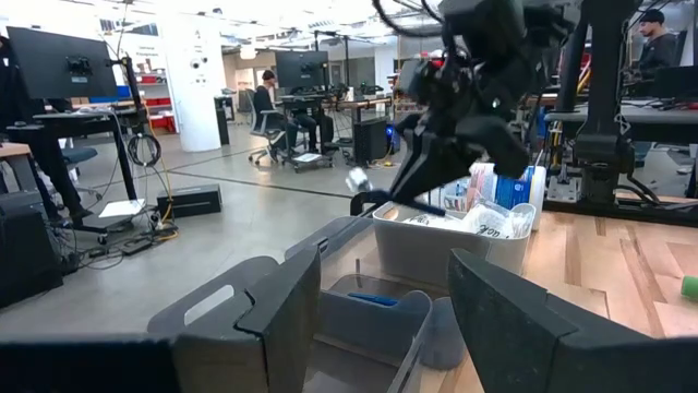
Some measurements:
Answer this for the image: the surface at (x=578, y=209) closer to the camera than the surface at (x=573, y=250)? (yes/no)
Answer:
No.
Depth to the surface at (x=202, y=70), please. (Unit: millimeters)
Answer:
About 4136 millimetres.
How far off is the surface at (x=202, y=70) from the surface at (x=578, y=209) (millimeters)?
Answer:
Just about 4472 millimetres.
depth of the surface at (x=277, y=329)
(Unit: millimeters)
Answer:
Maybe 65 millimetres.
